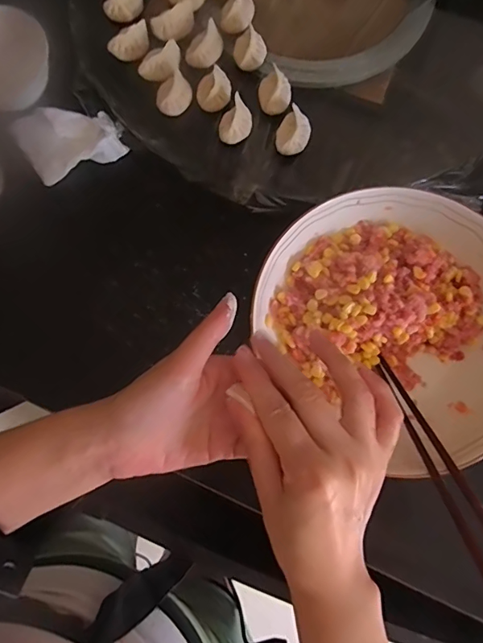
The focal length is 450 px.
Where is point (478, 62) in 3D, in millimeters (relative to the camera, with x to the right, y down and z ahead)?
(285, -312, 543)

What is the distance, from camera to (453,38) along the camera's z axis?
56.4 centimetres

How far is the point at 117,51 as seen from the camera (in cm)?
52.1

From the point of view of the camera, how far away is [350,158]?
501mm

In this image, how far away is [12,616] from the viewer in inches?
12.05

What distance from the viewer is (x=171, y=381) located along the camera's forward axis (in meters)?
0.254

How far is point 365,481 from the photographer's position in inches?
9.63

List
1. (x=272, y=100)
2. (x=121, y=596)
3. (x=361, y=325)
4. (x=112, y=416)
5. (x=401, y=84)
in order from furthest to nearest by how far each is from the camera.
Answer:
(x=401, y=84)
(x=272, y=100)
(x=361, y=325)
(x=121, y=596)
(x=112, y=416)

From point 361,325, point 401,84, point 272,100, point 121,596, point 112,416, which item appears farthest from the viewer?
point 401,84

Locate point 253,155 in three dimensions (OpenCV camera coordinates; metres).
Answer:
(0.014, -0.184, 0.502)

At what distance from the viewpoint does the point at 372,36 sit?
0.538 metres

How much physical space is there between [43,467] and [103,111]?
1.426ft

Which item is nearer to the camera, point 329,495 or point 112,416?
point 329,495

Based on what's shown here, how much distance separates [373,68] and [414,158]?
133 mm

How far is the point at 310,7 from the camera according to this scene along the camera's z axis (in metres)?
0.555

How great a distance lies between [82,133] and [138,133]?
0.065 m

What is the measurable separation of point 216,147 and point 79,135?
165 millimetres

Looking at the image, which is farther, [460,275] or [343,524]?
[460,275]

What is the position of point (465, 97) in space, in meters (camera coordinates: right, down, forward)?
(0.261, -0.261, 0.526)

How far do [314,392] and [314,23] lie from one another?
0.510m

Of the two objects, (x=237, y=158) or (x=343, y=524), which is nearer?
(x=343, y=524)

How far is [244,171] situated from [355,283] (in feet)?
0.584

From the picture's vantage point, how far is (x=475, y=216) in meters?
0.425
